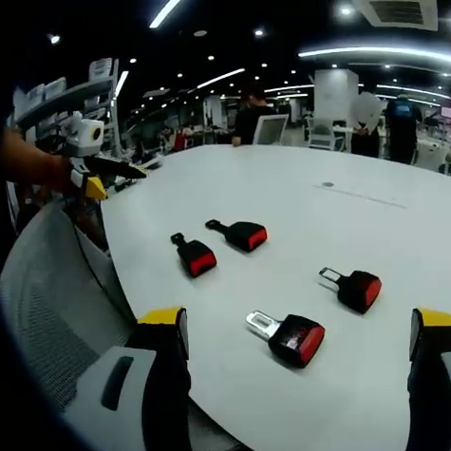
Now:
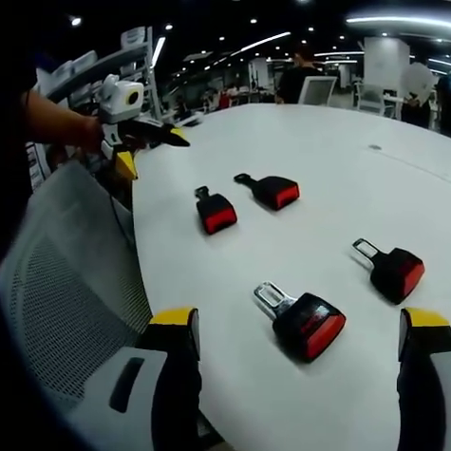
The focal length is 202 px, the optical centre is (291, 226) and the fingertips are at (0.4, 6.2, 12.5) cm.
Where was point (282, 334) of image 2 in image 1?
[276, 349]
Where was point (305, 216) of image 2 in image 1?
[274, 254]
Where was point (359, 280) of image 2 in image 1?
[328, 300]
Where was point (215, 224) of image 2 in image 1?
[198, 268]
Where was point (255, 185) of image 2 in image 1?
[227, 230]
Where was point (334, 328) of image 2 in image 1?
[317, 338]
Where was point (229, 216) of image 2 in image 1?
[209, 259]
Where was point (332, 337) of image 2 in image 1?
[317, 346]
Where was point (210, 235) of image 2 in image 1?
[194, 278]
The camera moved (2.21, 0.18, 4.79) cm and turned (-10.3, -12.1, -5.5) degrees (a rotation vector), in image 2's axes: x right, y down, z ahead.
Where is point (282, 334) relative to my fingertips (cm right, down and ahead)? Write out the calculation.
Same point in image 1: (276, 349)
Lens distortion: too large to triangulate
Depth by eye ≈ 14.9 cm
Right of the camera ≈ -0.7 cm
Down from the camera ≈ 8.9 cm
Offset = (right, down, depth) − fingertips = (-0.7, 8.9, 14.9) − (0.4, 6.2, 12.5) = (-1.1, 2.7, 2.4) cm
Is that point where the fingertips would close? no
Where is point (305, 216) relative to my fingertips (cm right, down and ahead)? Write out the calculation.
Same point in image 1: (274, 254)
Lens distortion: small
Corrected for the turn = (274, 254) rotated by (10.3, 12.1, 5.5) degrees = (316, 218)
Parallax in x = 316 − 305 = 11 px
Pixels from centre = 316 − 291 = 25 px
Depth = (focal length × move right − pixels from centre × move ahead) / parallax = (202 × 2.21 − 25 × 4.79) / 11 = (446.42 − 119.75) / 11 = 326.67 / 11 = 29.7 cm
Right of the camera = (x − centre x) × depth / focal length = (305 − 291) × 29.7 / 202 = 2.1 cm
Down from the camera = (y − centre y) × depth / focal length = (216 − 226) × 29.7 / 202 = -1.5 cm
Offset = (right, down, depth) − fingertips = (2.1, -1.5, 29.7) − (0.4, 6.2, 12.5) = (1.7, -7.7, 17.2) cm
Is that point where the fingertips would close? no
